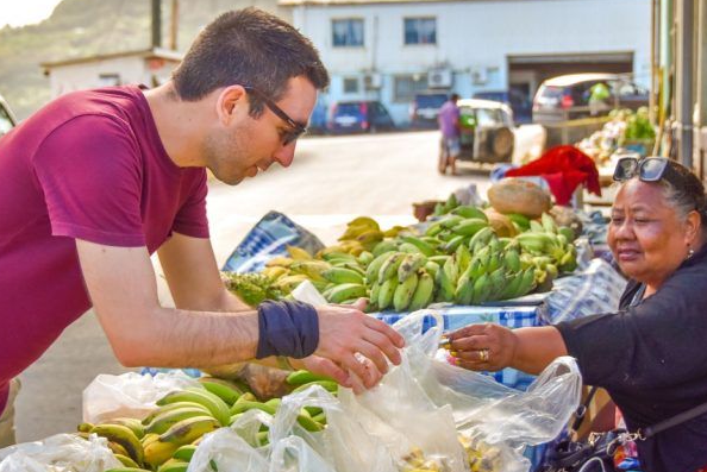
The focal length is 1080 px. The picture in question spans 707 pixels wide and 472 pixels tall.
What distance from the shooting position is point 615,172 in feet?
13.4

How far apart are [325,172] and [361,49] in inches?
1128

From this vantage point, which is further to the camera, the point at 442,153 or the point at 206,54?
the point at 442,153

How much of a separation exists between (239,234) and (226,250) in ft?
4.81

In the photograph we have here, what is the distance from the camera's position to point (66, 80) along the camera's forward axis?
31.4 m

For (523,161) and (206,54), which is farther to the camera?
(523,161)

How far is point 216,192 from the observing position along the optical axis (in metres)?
22.5

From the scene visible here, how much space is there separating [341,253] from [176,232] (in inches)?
120

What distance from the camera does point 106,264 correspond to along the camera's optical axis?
7.83 feet

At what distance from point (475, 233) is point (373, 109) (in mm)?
42396

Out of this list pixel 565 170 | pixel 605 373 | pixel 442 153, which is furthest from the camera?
pixel 442 153

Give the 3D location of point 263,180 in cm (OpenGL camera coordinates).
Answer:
(-210, 131, -2510)

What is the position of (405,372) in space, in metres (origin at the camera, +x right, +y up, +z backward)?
(0.16, -0.41, -3.23)

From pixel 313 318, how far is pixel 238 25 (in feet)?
2.55

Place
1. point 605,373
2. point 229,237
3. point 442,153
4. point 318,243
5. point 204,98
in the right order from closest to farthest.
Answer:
point 204,98 < point 605,373 < point 318,243 < point 229,237 < point 442,153

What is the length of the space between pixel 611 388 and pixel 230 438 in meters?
1.43

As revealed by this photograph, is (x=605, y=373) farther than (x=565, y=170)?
No

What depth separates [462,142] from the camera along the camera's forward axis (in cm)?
2609

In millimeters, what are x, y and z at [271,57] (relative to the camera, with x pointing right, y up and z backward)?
(-207, 453, -2725)

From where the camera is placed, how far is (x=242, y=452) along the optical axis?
8.84 ft

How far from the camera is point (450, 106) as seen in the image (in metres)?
25.4

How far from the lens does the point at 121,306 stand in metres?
2.42

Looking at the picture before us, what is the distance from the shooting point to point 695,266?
3.53m
